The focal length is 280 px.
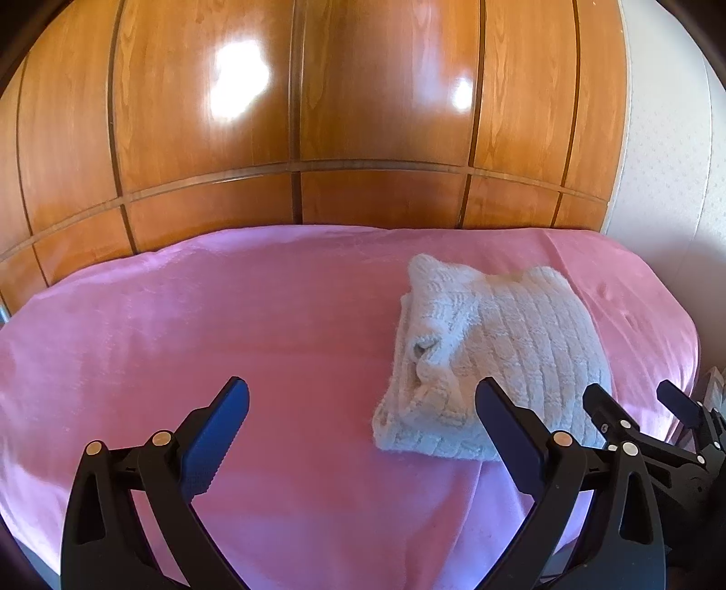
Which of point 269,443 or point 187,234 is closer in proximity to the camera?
point 269,443

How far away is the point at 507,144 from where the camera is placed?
51.9cm

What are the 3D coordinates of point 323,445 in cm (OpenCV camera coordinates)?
(-3.2, 11.4, 20.1)

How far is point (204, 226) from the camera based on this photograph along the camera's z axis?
0.49m

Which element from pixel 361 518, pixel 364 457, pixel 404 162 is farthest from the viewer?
pixel 404 162

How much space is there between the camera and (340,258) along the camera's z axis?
1.453 ft

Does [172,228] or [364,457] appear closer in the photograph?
[364,457]

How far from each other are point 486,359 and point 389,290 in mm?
216

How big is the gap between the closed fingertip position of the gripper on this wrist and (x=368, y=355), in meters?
0.16

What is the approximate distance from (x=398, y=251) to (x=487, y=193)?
32.5 centimetres

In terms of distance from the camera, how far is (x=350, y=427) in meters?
0.22

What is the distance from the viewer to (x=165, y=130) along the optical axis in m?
0.35

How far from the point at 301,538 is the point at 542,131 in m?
0.86

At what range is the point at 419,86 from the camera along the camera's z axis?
1.366 feet

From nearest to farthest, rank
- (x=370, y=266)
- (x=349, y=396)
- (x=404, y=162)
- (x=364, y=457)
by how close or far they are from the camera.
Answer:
(x=364, y=457) → (x=349, y=396) → (x=370, y=266) → (x=404, y=162)

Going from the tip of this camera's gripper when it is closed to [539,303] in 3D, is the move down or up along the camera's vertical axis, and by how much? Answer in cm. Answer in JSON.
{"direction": "up", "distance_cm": 3.3}

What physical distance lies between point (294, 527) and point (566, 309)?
29.7 cm

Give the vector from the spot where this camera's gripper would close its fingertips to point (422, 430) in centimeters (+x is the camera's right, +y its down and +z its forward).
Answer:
(3.8, 4.9, 3.6)

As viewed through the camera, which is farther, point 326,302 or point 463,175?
point 463,175

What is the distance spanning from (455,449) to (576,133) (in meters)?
0.87

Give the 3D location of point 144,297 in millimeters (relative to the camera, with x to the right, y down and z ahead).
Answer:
(-336, -7, 334)

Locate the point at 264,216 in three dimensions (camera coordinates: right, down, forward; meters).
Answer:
(-0.196, -0.170, 0.514)

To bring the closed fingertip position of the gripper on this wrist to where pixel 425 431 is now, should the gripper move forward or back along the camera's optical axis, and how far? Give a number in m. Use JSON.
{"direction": "forward", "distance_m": 0.037}

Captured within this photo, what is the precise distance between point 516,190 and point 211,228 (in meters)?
0.72

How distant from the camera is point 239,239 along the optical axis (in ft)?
1.53

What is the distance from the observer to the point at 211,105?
35.5cm

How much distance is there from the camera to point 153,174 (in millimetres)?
388
